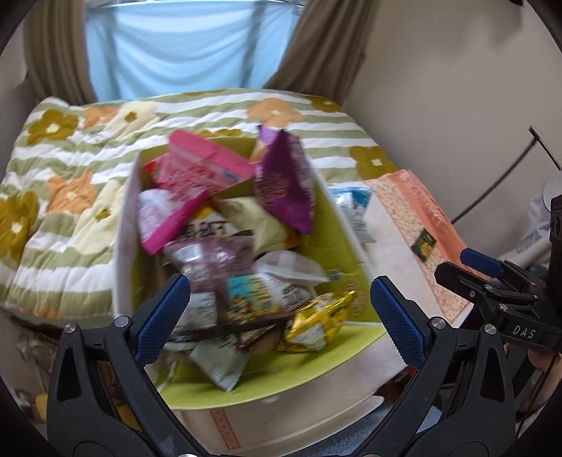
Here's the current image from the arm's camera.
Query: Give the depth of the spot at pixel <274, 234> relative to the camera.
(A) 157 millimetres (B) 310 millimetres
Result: B
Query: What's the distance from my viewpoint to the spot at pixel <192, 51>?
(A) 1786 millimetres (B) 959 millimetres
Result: B
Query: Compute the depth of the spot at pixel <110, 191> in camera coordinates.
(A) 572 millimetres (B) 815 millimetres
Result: A
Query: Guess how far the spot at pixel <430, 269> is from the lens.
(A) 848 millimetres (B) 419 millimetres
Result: B
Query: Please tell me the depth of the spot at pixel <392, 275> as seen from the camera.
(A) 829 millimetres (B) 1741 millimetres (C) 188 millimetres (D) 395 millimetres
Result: D
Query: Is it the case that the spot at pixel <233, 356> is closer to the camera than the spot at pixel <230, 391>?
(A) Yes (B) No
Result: B
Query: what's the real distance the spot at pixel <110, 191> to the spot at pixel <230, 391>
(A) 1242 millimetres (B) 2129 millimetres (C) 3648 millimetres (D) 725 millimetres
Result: D
